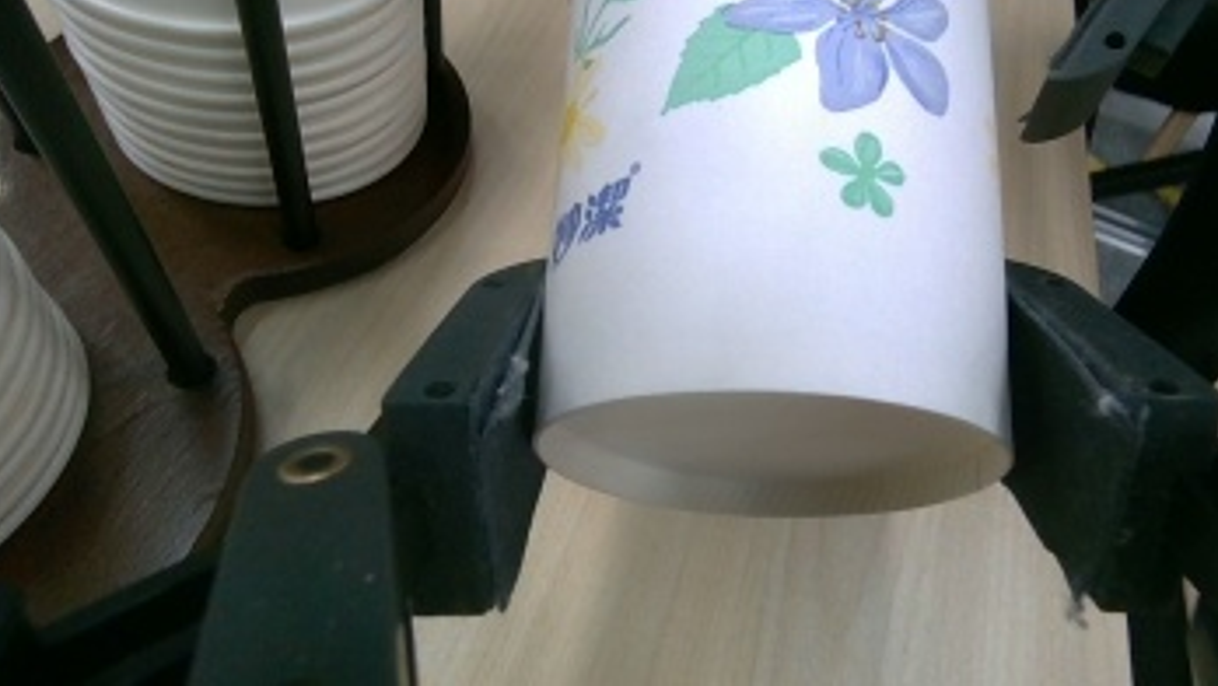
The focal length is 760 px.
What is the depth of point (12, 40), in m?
0.090
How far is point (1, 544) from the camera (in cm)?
12.9
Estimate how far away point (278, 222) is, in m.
0.178
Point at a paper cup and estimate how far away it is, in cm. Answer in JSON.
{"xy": [778, 306], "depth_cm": 6.3}
